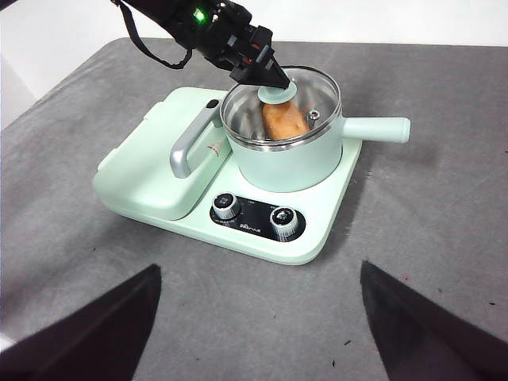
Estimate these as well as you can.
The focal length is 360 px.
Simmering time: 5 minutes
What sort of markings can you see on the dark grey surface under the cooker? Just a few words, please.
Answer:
Small scattered specks
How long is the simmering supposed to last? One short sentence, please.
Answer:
The simmering time is 5 minutes.
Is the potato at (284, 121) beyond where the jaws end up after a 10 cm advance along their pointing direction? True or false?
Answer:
true
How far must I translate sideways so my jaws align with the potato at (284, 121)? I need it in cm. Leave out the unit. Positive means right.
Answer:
3.0
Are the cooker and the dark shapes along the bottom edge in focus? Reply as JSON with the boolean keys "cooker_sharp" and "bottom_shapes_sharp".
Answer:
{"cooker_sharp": true, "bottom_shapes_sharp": false}
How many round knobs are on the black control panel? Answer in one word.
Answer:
Two
